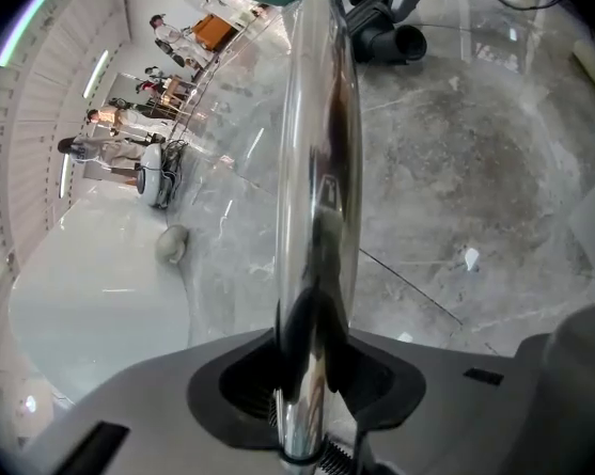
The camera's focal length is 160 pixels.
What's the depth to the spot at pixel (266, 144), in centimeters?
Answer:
It's about 28.0 cm away.
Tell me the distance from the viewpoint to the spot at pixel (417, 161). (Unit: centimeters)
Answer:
Its depth is about 12.9 cm.
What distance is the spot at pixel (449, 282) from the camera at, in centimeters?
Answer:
10.2 cm, roughly.
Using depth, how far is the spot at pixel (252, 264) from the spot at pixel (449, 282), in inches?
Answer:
It comes to 9.9 in.
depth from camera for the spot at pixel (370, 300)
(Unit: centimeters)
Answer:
The spot at pixel (370, 300) sits about 14.2 cm away.
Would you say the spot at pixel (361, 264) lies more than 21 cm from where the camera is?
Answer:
Nope
